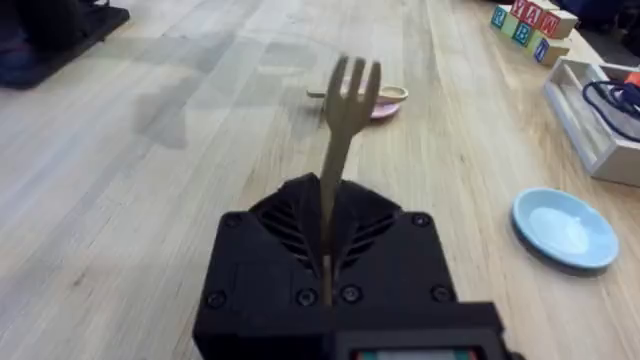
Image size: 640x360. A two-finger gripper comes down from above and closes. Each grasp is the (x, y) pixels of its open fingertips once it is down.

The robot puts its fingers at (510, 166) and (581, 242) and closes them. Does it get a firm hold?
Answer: No

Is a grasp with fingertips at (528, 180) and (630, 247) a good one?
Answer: No

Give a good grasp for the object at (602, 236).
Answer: [[507, 197], [616, 269]]

